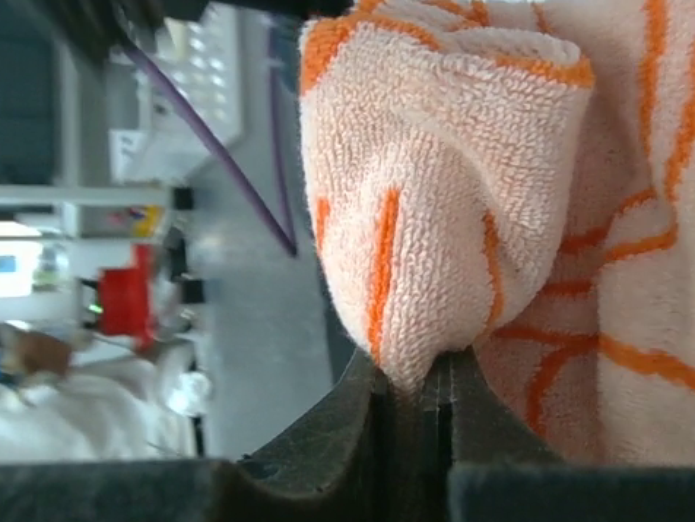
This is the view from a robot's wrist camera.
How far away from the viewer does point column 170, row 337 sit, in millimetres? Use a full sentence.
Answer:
The camera sees point column 170, row 337 at a depth of 979 millimetres.
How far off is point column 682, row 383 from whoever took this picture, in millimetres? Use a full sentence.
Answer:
From the look of it, point column 682, row 383 is 118 millimetres from the camera.
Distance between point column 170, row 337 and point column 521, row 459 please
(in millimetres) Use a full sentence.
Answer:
Going straight from point column 170, row 337 to point column 521, row 459 covers 950 millimetres.
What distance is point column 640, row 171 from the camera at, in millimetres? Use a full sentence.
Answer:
From where the picture was taken, point column 640, row 171 is about 121 millimetres away.
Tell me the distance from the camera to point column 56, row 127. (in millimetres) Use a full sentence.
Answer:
The depth of point column 56, row 127 is 1974 millimetres.
